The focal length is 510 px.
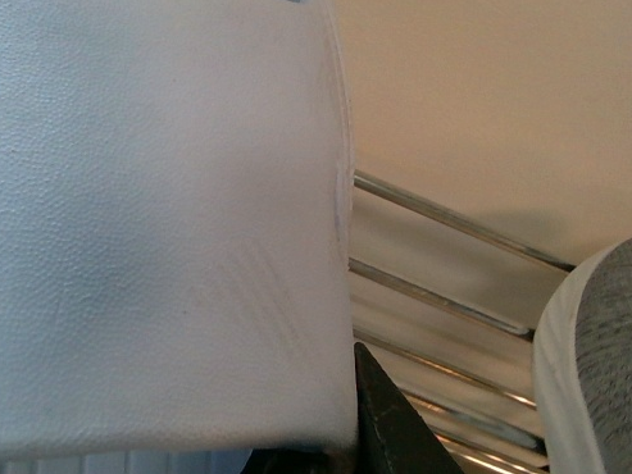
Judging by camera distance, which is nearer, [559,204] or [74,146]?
[74,146]

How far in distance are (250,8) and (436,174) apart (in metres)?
0.277

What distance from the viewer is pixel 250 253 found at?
7.0cm

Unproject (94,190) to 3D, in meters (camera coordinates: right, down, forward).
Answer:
(-0.028, -0.006, 0.064)

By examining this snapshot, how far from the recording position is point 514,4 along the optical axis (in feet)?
0.832

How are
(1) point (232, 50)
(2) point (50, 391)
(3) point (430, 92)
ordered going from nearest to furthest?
(2) point (50, 391)
(1) point (232, 50)
(3) point (430, 92)

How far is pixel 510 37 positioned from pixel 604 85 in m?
0.057

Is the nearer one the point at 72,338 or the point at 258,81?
the point at 72,338

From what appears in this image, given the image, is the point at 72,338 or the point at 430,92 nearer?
the point at 72,338

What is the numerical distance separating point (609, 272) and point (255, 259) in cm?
24.6

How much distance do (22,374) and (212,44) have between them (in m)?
0.053

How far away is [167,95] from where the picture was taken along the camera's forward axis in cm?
7.1

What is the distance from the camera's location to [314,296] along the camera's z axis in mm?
76

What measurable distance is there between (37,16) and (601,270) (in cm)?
27.3

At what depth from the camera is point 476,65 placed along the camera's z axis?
0.281 meters

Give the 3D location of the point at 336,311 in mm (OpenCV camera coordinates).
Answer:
(3, 12, 79)

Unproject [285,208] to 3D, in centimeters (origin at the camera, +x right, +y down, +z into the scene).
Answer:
(-0.5, -0.4, 7.6)

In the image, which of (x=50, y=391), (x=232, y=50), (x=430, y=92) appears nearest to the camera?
(x=50, y=391)

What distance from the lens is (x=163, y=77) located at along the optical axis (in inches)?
2.84

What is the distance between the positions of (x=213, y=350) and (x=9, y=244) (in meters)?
0.028

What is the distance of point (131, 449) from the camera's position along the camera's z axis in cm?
5.9

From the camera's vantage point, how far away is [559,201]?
1.116 ft

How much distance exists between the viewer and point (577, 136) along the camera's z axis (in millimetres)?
301
